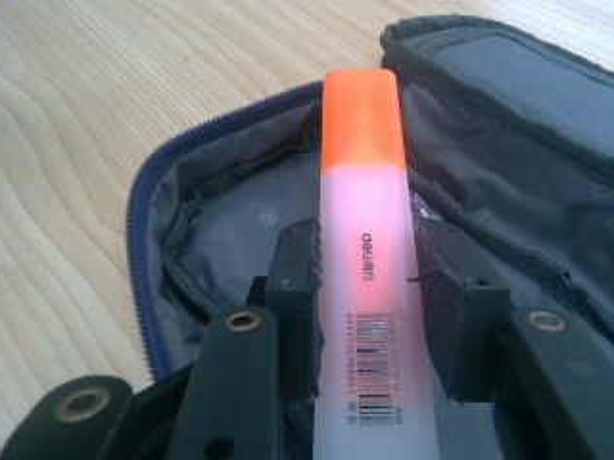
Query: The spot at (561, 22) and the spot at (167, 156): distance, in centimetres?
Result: That's roughly 24.5 centimetres.
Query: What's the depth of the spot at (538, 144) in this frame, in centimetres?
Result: Its depth is about 14.2 centimetres.
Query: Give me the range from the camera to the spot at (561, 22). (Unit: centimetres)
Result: It's about 24.1 centimetres away.
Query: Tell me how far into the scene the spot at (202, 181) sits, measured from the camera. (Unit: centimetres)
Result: Depth: 16.0 centimetres.
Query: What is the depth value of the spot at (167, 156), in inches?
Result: The camera is 5.5 inches from the spot at (167, 156).
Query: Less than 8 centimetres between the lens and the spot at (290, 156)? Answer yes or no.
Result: No
